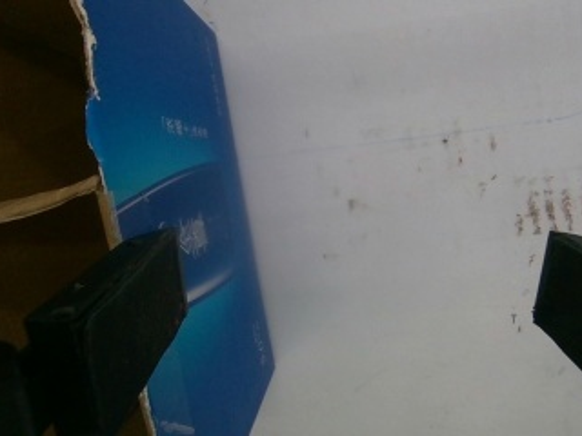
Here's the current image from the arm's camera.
the surface at (62, 215) vs the surface at (550, 295) farther: surface at (62, 215)
the surface at (339, 242) depth (millimeters): 283
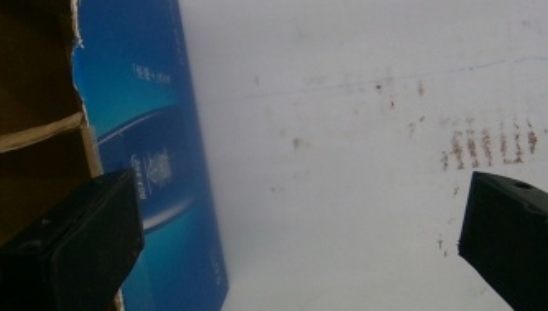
the surface at (140, 147) vs the surface at (185, 201) farther: surface at (185, 201)
the surface at (249, 193) depth (millimeters): 296
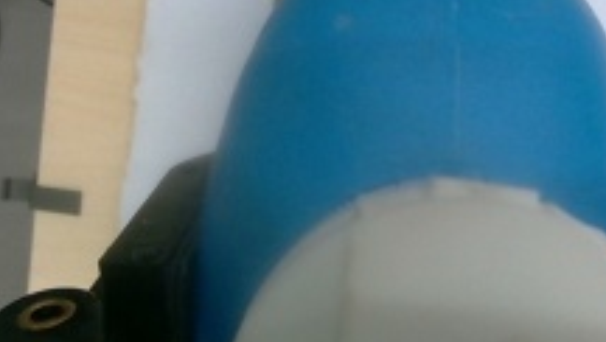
the surface at (161, 77) vs the surface at (37, 49) farther: surface at (37, 49)
the surface at (85, 35) depth (millimeters): 528
